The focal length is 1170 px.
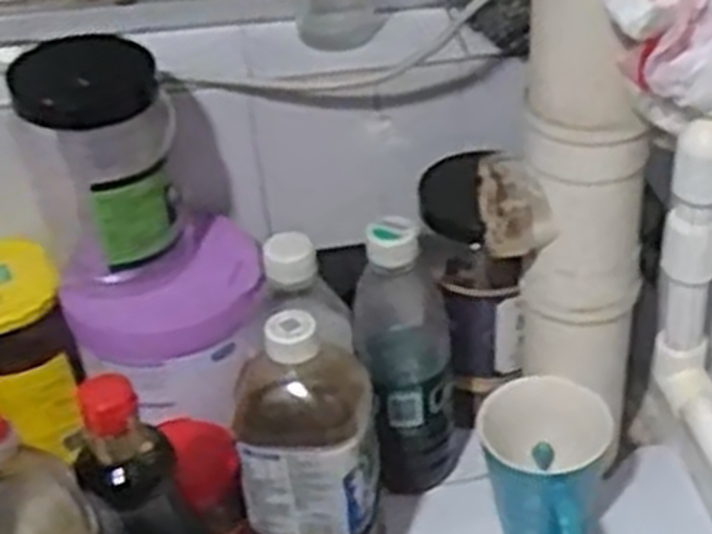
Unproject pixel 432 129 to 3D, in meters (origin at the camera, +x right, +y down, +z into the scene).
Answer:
(0.057, -0.098, 0.842)

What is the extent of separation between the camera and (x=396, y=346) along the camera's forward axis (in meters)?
0.795

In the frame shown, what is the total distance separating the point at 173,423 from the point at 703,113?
1.269 ft

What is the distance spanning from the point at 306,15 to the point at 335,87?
0.227 ft

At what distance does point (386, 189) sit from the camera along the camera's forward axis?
0.872m

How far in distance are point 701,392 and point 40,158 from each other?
434mm

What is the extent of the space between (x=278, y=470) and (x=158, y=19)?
13.06 inches

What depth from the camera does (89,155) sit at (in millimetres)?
725

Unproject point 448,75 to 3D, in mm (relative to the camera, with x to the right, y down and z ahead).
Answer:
(66, -131, 806)

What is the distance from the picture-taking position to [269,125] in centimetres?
81.2

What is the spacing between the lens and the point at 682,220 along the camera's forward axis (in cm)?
67.9

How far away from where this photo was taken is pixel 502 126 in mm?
845

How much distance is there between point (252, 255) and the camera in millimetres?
787

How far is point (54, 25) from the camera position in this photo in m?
0.827

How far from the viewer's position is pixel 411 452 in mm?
844

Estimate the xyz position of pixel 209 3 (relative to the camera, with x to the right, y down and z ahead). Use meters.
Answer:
(-0.097, -0.183, 0.847)
